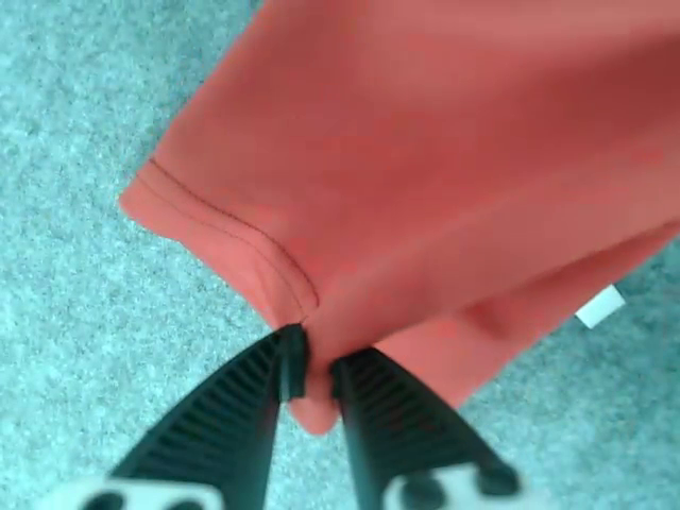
the point at <30, 312> or the point at <610, 367> farther away: point at <30, 312>
camera range to the point at <327, 438> (centimetres): 19
line length the point at <156, 287> to the point at <30, 312> (centimetres): 6
depth reading for the point at <658, 413> (centimetres): 17
estimated depth of the point at <571, 471> (centimetres): 18
viewer distance to the point at <156, 287> (centimetres): 19
depth reading for the point at <180, 205> (centimetres): 17
